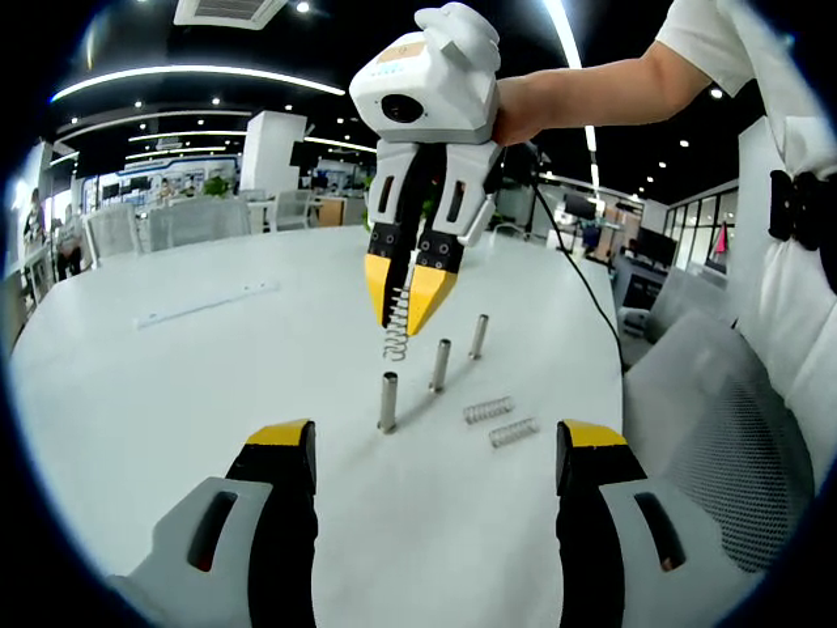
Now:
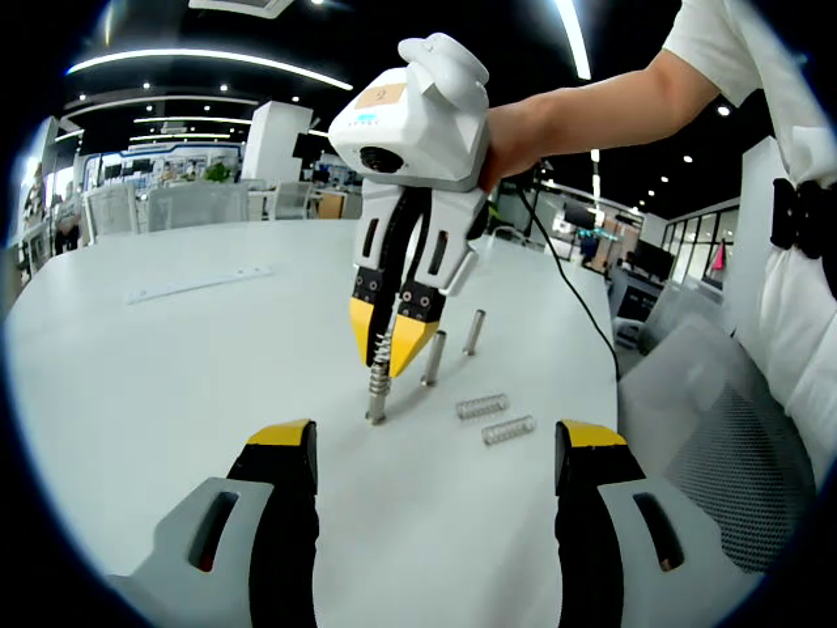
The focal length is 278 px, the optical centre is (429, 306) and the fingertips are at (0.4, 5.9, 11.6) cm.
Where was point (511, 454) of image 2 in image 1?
[517, 455]
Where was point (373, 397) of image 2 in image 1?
[382, 408]
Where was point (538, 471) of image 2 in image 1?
[541, 472]
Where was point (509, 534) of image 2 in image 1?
[514, 534]
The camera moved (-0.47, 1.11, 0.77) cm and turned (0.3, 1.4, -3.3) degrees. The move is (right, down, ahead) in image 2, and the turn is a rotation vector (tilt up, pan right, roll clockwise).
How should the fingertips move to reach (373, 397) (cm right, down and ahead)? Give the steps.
Same point in image 1: (382, 408)
Lens distortion: too large to triangulate
Depth ≈ 19.3 cm
Right of the camera ≈ -4.1 cm
Down from the camera ≈ 6.6 cm
From the fingertips = (right, down, depth) - fingertips = (-4.1, 6.6, 19.3) - (0.4, 5.9, 11.6) = (-4.5, 0.7, 7.7) cm
Would the fingertips close on that exact spot? no
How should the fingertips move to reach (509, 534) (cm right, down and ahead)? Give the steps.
Same point in image 1: (514, 534)
Lens distortion: large, but it has little effect on this depth
Corrected for the turn = (514, 534) rotated by (-0.3, -1.4, 3.3) degrees = (494, 539)
Parallax in x = 494 - 509 = -15 px
Pixels from centre = 494 - 429 = 65 px
Depth = (focal length * move right - pixels from centre * move ahead) / parallax = (278 * (-0.47) - 65 * 0.77) / (-15) = (-130.66 - 50.05) / (-15) = -180.71 / (-15) = 12.0 cm
Right of the camera ≈ 4.9 cm
Down from the camera ≈ 13.8 cm
From the fingertips = (right, down, depth) - fingertips = (4.9, 13.8, 12.0) - (0.4, 5.9, 11.6) = (4.5, 7.9, 0.4) cm
Would the fingertips close on that exact spot? no
